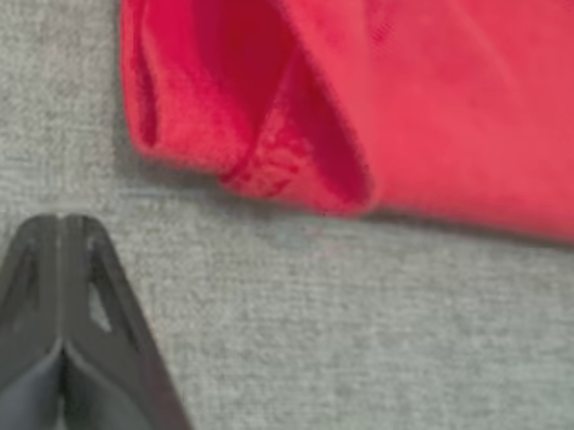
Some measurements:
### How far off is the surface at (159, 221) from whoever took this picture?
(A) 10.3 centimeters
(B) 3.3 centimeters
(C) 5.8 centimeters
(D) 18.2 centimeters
A

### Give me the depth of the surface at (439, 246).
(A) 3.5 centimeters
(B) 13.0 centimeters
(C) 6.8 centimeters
B

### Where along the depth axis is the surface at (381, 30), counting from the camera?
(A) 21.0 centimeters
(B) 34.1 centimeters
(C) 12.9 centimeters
C

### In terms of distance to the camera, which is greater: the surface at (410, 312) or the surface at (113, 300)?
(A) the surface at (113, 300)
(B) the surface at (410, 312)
B

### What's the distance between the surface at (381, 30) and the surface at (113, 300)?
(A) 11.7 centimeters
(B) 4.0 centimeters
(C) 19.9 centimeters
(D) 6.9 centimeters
D

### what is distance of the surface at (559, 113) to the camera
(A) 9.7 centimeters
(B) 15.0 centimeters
B

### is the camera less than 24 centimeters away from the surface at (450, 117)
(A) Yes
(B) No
A

